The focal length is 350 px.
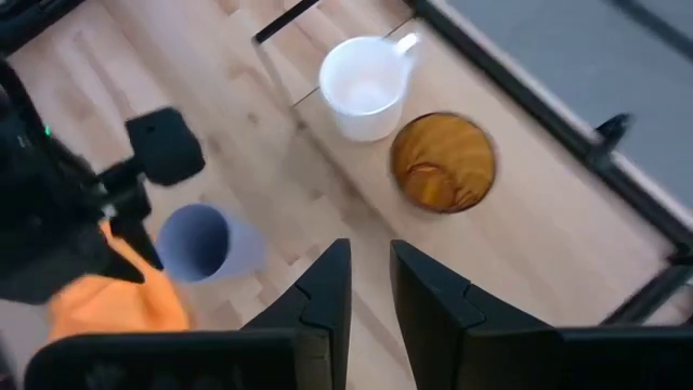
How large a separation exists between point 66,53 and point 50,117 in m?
0.111

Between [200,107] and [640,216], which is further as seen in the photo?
[200,107]

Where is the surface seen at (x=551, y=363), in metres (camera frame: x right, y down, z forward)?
(0.024, 0.020, 0.041)

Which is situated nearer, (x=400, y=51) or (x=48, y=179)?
(x=48, y=179)

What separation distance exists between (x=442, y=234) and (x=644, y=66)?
58.07 inches

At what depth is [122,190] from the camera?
0.791ft

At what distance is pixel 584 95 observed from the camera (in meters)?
1.316

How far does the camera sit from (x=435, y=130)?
331 millimetres

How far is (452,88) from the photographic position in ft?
1.415

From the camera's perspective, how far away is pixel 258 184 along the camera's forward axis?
0.477 metres

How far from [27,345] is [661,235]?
0.795m

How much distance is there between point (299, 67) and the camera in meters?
0.512

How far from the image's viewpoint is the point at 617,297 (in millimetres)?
361

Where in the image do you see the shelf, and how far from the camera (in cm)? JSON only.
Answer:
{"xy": [509, 228], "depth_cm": 38.6}

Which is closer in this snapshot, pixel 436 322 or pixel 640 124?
pixel 436 322

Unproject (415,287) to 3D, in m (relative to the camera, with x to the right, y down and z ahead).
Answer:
(0.017, 0.022, 0.084)

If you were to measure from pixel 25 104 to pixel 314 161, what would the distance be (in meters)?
0.310

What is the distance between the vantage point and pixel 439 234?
15.44 inches
